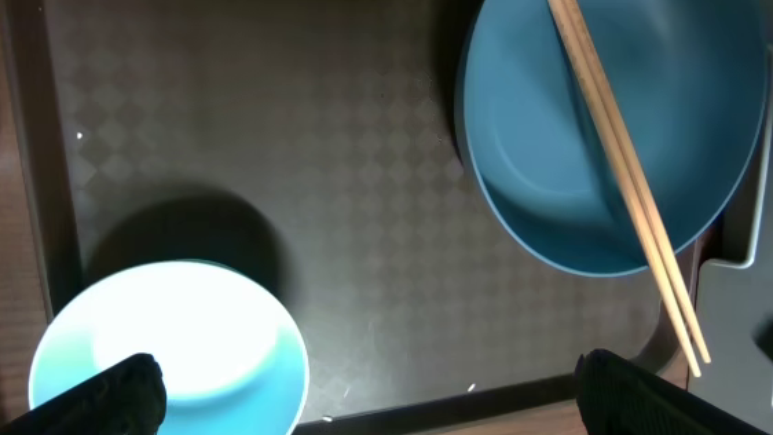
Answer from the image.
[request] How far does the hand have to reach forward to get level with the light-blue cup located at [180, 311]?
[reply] About 4.8in.
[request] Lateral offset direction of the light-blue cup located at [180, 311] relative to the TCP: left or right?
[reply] Left.
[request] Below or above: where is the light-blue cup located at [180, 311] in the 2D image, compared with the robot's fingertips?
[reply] Above.
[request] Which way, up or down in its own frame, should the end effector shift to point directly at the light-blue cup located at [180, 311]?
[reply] Down.
